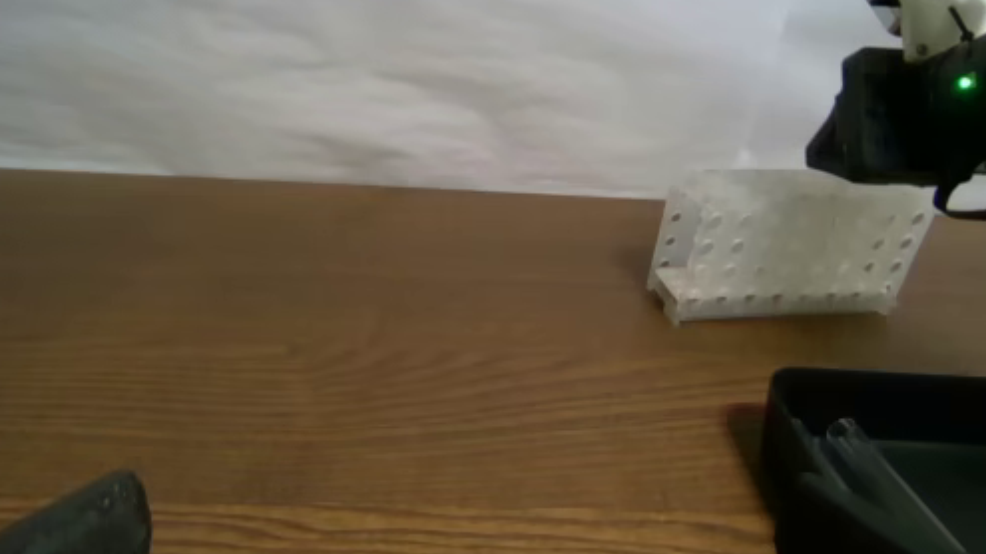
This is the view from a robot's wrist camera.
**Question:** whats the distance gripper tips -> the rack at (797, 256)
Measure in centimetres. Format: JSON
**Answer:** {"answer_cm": 42.5}

